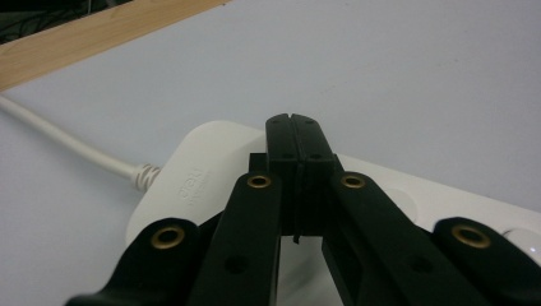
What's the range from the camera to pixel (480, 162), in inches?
5.7
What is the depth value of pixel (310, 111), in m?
0.165
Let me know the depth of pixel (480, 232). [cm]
6.1
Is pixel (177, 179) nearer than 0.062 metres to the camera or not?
no
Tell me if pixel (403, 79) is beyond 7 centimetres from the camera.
yes
